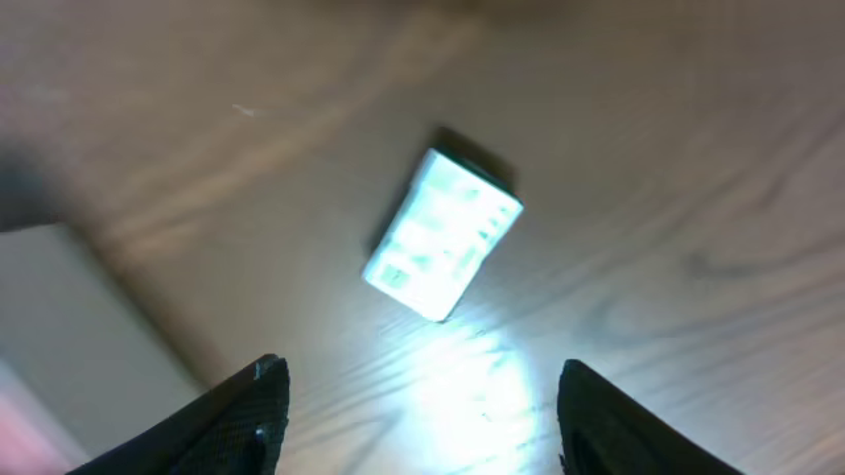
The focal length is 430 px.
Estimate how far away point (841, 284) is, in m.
0.268
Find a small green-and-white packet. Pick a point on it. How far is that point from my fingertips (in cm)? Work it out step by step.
Where the fingertips would meet: at (417, 392), depth: about 9.5 cm
Small green-and-white packet: at (444, 235), depth: about 24.3 cm
Forward = object depth - fingertip depth = 24.3 - 9.5 = 14.8 cm
Right of the fingertips: about 1.5 cm
Down from the fingertips: about -3.5 cm
Straight-line distance = sqrt(forward^2 + right^2 + down^2) = sqrt(14.8^2 + 1.5^2 + (-3.5)^2) = 15.3 cm
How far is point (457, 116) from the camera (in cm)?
25.8
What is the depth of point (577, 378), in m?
0.084
